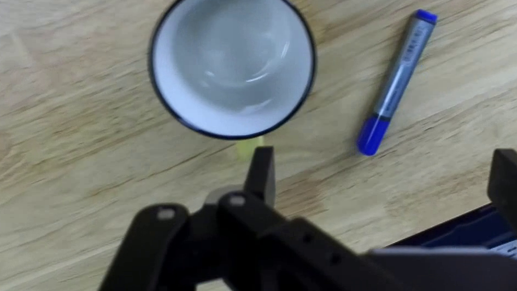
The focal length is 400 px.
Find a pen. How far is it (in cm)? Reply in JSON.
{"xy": [399, 75], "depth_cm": 32.5}
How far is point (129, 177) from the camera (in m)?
0.349
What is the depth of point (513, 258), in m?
0.095
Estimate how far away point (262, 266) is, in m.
0.097
